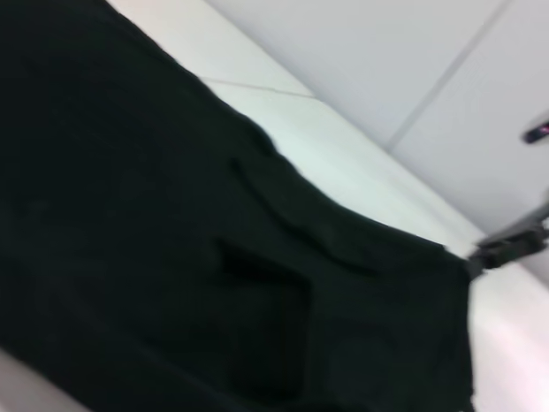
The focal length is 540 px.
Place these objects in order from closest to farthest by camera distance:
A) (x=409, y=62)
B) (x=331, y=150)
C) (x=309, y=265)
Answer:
1. (x=309, y=265)
2. (x=331, y=150)
3. (x=409, y=62)

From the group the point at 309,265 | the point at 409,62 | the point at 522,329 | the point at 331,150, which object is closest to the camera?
the point at 309,265

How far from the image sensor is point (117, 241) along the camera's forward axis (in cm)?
34.3

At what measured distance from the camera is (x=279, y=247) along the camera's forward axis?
1.447 ft

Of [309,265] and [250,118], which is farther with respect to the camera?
[250,118]

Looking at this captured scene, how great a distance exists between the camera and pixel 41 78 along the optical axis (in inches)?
17.27

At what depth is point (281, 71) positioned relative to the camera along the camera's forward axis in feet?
3.253

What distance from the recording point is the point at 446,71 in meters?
0.905

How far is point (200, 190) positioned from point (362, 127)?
60.1 cm

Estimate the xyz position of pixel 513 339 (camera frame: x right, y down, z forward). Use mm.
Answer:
(252, 142, 576)

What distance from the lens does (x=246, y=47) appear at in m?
0.974

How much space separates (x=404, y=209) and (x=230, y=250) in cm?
39.0

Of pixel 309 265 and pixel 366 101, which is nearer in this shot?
pixel 309 265

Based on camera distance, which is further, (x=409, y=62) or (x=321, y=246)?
(x=409, y=62)

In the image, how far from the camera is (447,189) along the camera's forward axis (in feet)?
3.019

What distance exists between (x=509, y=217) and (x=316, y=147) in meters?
0.363

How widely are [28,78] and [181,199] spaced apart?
0.156 metres

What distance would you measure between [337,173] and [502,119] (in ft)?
1.145

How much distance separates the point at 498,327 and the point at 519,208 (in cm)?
35.2

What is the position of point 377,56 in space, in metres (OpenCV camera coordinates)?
(0.181, -0.265, 0.958)

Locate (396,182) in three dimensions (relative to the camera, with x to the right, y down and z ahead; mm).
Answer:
(186, -36, 825)

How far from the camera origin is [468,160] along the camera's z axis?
0.904 m

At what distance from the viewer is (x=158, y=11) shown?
2.707 feet
